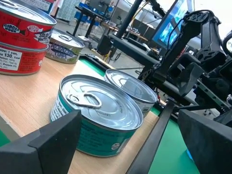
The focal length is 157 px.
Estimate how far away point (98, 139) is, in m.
0.120
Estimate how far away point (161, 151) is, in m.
0.444
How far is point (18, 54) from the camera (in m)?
0.159
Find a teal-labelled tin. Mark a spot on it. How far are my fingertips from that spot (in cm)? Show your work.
Where the fingertips would meet: at (131, 115), depth ≈ 11.0 cm
Teal-labelled tin: at (95, 113), depth ≈ 12.8 cm
Forward = object depth - fingertip depth = 12.8 - 11.0 = 1.8 cm
Right of the fingertips ≈ -2.7 cm
Down from the fingertips ≈ 0.2 cm
Straight-line distance = √(forward² + right² + down²) = √(1.8² + (-2.7)² + 0.2²) = 3.3 cm
